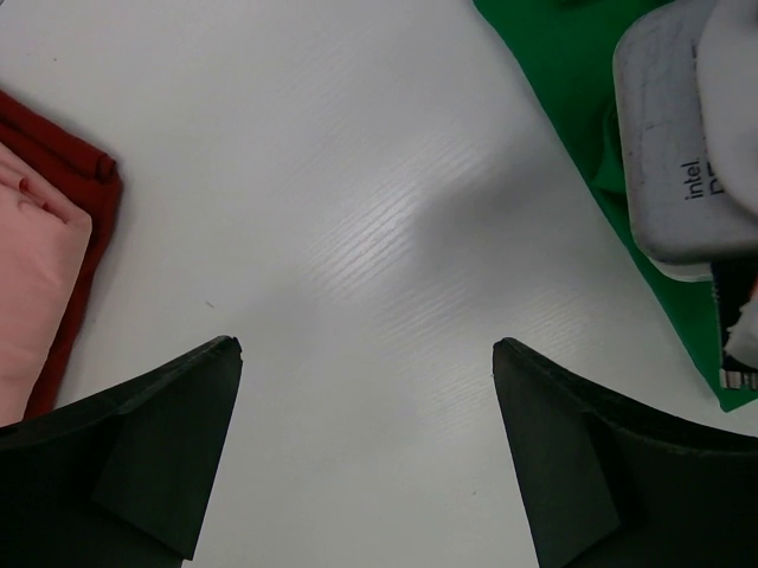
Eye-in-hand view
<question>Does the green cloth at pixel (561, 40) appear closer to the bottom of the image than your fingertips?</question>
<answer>no</answer>
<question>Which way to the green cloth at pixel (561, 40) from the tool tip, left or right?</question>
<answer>right</answer>
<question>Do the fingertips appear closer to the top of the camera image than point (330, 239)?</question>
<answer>no</answer>
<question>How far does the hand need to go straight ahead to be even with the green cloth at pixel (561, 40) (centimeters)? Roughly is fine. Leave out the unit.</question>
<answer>16</answer>
